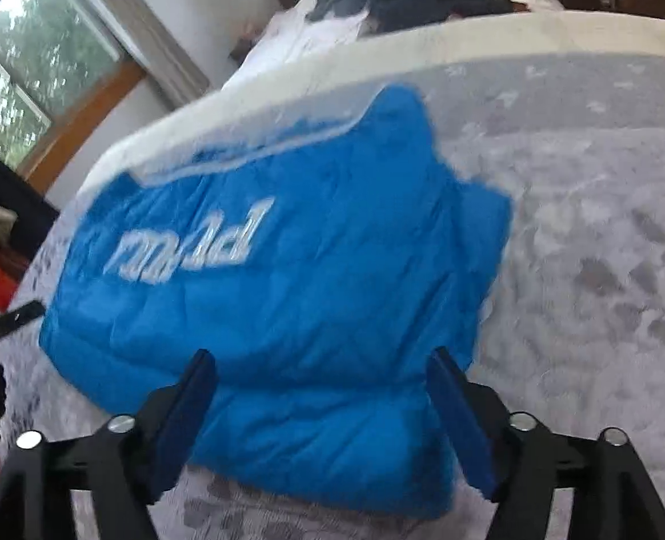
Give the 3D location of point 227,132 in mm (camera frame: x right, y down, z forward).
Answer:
(-156, -205, 480)

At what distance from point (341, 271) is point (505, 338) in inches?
4.05

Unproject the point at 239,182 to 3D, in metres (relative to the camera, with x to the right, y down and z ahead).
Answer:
(-0.074, -0.070, 0.269)

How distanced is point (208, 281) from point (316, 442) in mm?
124

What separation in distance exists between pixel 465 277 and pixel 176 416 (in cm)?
14.2

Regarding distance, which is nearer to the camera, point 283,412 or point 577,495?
point 577,495

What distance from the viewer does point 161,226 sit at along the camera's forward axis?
0.298 metres

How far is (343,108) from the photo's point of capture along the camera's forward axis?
0.374 meters

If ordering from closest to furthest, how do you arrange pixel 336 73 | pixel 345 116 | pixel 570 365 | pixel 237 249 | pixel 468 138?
pixel 570 365
pixel 237 249
pixel 468 138
pixel 345 116
pixel 336 73

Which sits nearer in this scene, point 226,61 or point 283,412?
point 283,412

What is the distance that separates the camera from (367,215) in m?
0.190

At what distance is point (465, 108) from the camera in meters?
0.291

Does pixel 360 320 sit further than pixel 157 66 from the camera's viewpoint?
No

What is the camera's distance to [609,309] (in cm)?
16.0

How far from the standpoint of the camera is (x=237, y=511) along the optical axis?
187 mm

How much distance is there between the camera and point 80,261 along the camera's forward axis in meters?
0.337

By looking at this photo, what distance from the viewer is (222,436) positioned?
169 mm

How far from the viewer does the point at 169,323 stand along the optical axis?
0.212 m

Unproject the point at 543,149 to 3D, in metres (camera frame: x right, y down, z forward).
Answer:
(0.168, -0.094, 0.232)

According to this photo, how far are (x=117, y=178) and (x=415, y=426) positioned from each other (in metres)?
0.452

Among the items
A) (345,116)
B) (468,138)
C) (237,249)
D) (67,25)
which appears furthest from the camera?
(67,25)

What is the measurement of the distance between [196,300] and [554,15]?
593mm

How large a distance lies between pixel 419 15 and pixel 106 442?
0.698 meters
